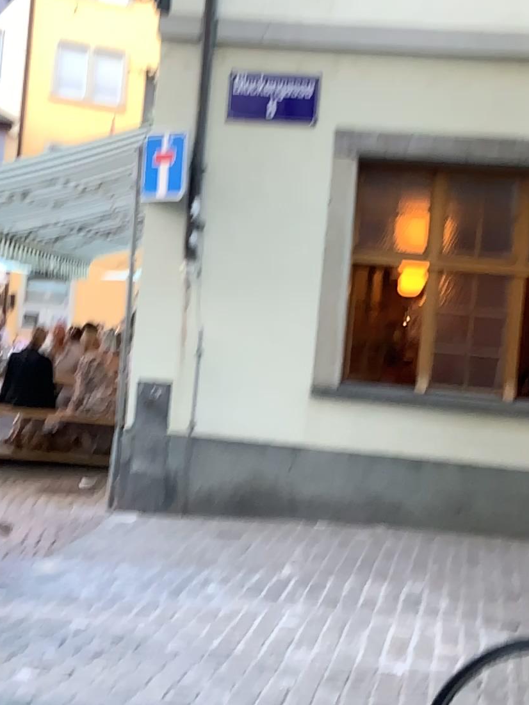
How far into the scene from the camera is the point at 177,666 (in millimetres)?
4451

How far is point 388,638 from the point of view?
16.0ft

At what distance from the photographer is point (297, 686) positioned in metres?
4.32

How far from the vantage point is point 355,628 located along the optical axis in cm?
500
